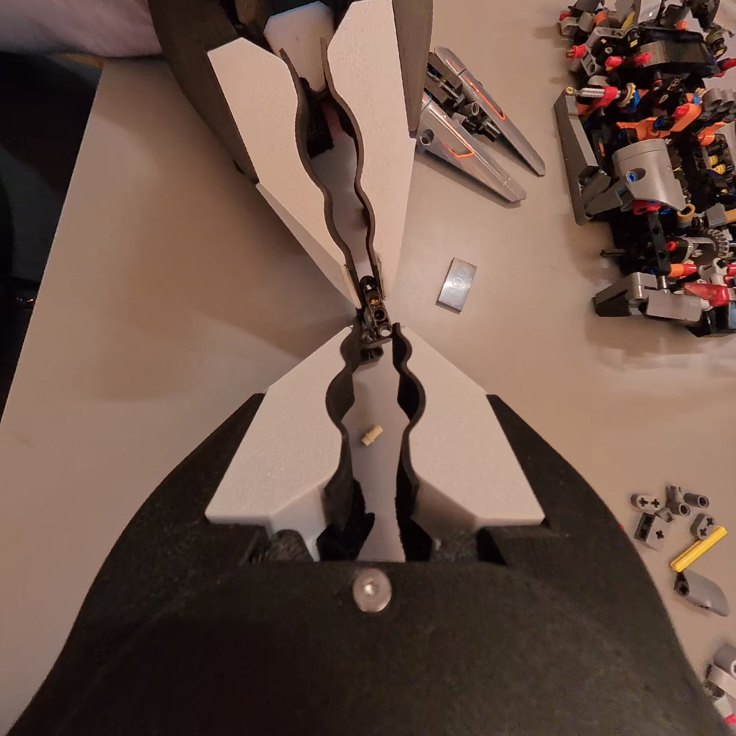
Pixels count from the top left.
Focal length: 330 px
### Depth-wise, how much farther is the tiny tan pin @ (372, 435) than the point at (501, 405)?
8.7 cm

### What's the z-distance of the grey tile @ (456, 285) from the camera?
20.1 cm

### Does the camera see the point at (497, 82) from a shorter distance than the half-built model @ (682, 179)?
No

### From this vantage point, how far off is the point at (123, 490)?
16.6 cm

